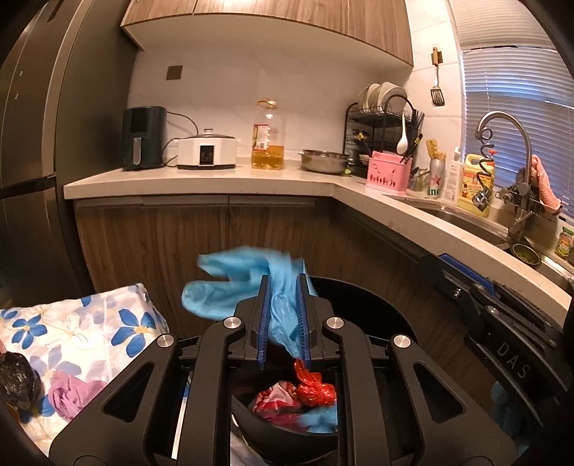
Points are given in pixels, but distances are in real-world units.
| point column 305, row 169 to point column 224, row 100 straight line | 0.590 m. |
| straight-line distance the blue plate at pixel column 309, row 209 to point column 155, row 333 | Not in the image. |
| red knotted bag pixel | column 316, row 389 |
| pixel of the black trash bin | column 359, row 298 |
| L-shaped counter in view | Yes. |
